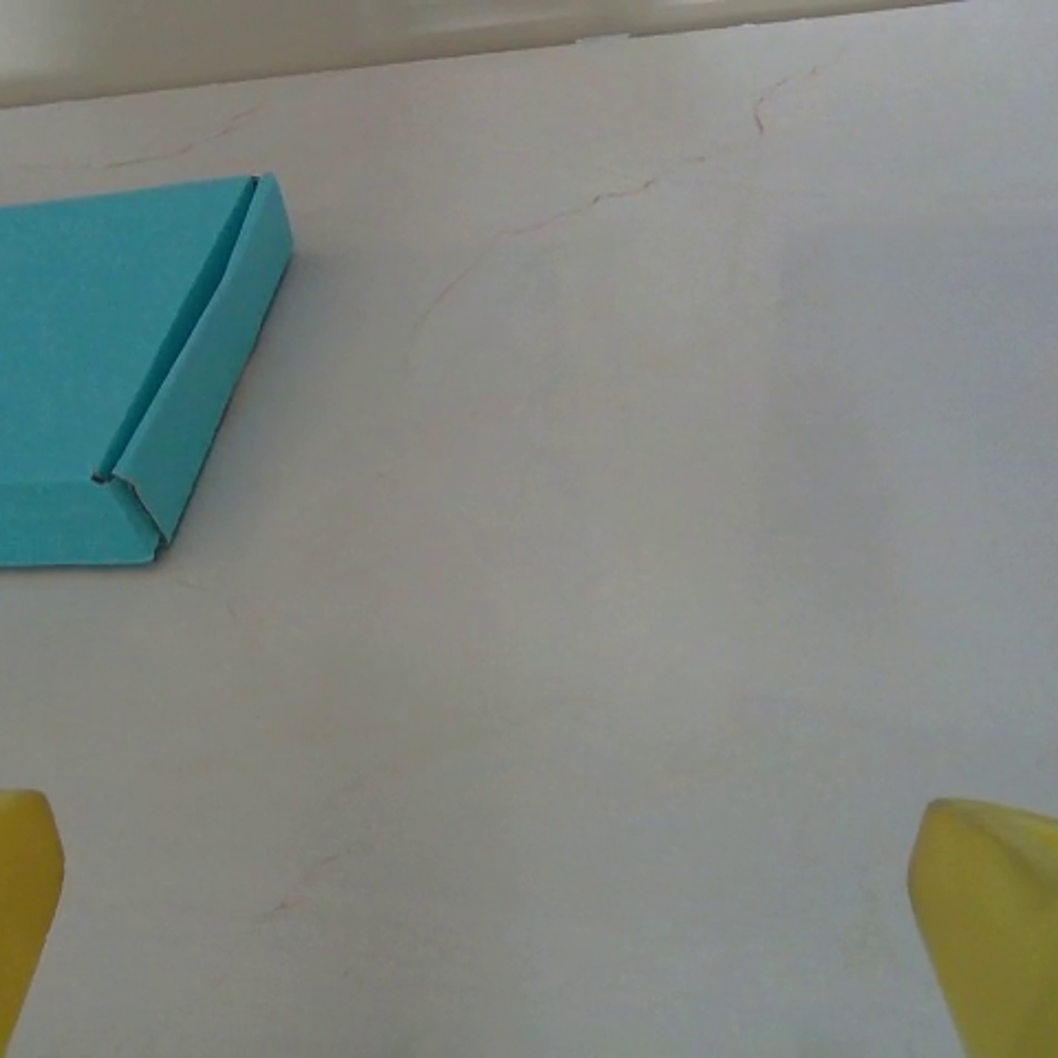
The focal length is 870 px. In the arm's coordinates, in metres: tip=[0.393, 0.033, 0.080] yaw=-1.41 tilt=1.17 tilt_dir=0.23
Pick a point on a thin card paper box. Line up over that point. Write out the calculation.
Thin card paper box: at (5, 380)
Spot straight below the gripper: (548, 979)
Error right in the image ~ -0.136 m
Error up in the image ~ 0.142 m
Image right, in the arm's axes = (cos(yaw), sin(yaw)) = (cos(-1.41), sin(-1.41)) = (0.160, -0.987)
Image up, in the arm's axes = (-sin(yaw), cos(yaw)) = (0.987, 0.160)
Move = error right * image right + error up * image up = -0.136 * (0.160, -0.987) + 0.142 * (0.987, 0.160) = (0.118, 0.157) m
Goal = tip + move = (0.393, 0.033) + (0.118, 0.157) = (0.511, 0.190) m
Length of the move = sqrt(0.118**2 + 0.157**2) = 0.196 m
Lined up to begin with (within 0.02 m)? 0.196 >= 0.02, so no
